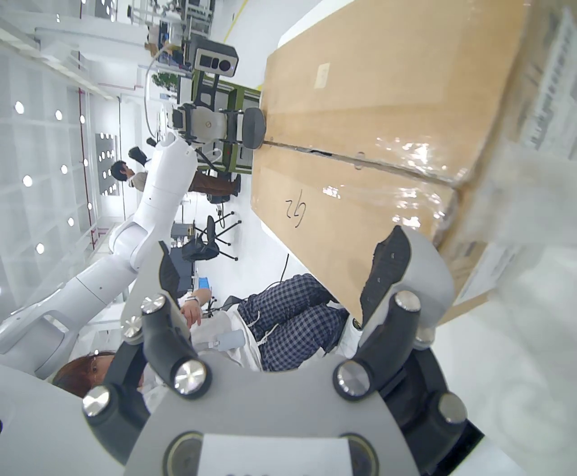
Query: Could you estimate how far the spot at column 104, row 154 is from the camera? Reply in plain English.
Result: The distance between the lens and the spot at column 104, row 154 is 539.9 cm.
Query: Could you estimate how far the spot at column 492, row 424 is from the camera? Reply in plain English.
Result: The distance between the lens and the spot at column 492, row 424 is 20.3 cm.
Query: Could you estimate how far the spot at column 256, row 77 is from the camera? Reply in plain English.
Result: The distance between the lens and the spot at column 256, row 77 is 243.5 cm.
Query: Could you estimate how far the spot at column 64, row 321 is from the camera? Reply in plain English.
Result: The distance between the lens and the spot at column 64, row 321 is 40.7 cm.
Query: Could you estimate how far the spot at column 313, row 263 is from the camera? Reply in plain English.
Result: The distance between the lens and the spot at column 313, row 263 is 22.7 cm.
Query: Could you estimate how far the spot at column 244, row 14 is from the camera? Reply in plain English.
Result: The distance between the lens and the spot at column 244, row 14 is 280.3 cm.
